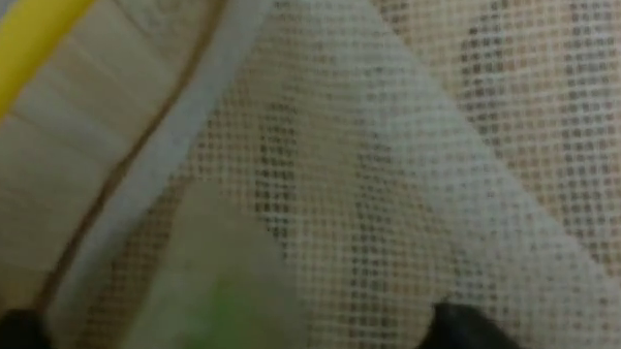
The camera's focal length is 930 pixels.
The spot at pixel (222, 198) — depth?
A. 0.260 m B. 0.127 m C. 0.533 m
B. 0.127 m
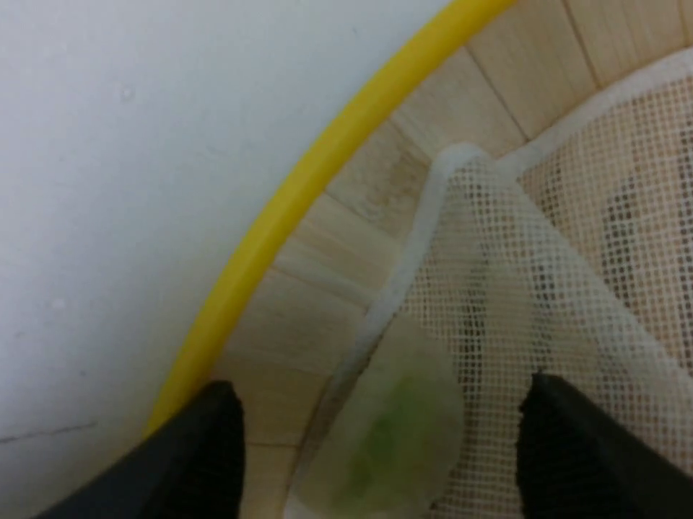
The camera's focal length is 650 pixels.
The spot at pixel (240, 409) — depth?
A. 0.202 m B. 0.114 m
B. 0.114 m
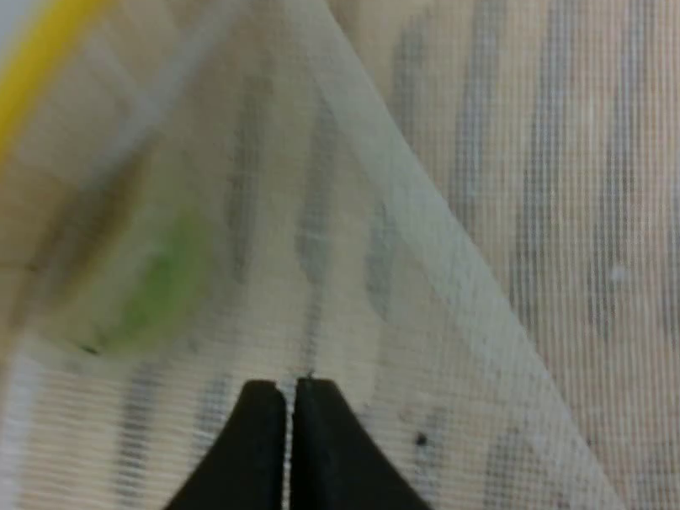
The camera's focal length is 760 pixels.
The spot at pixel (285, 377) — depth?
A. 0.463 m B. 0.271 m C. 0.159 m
C. 0.159 m
